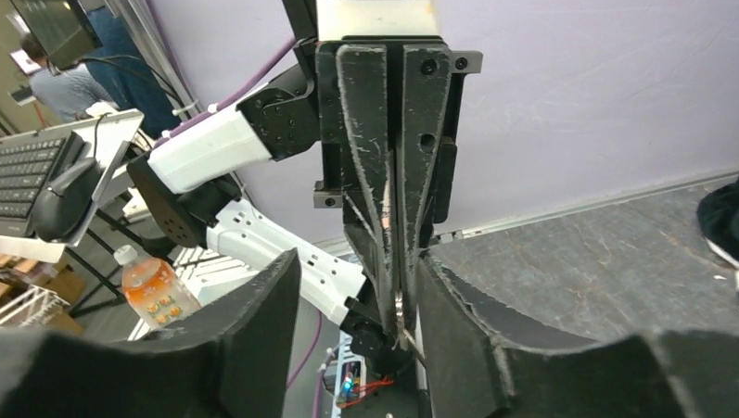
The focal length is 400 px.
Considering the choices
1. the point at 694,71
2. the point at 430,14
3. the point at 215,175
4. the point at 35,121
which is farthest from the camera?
the point at 35,121

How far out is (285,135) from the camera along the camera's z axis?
0.315 meters

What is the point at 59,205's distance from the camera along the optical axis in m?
0.410

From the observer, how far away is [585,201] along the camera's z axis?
2.450 feet

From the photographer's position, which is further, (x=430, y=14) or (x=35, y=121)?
(x=35, y=121)

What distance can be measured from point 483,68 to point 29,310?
2633 mm

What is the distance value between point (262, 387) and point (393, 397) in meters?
0.461

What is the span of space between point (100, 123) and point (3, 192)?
0.538ft

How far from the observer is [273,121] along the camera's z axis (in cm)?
30.9

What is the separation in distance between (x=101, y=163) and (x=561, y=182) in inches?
28.43

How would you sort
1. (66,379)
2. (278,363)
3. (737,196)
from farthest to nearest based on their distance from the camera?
(737,196) > (278,363) > (66,379)

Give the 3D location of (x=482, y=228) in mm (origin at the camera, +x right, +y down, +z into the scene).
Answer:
(208, 36, 743)

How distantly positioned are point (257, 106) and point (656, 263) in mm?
557

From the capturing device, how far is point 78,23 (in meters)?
0.452

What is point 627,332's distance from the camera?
19.16 inches

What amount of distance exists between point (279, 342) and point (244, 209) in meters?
0.403

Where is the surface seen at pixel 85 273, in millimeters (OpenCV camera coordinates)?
(-1888, 432, 2604)

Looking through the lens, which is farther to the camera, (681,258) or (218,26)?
(218,26)

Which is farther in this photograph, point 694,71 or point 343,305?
point 694,71

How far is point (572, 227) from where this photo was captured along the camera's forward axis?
65.3 centimetres

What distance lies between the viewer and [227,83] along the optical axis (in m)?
0.651

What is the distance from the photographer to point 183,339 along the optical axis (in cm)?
6.8

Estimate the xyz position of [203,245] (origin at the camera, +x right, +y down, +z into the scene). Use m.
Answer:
(-0.198, 0.043, 0.472)
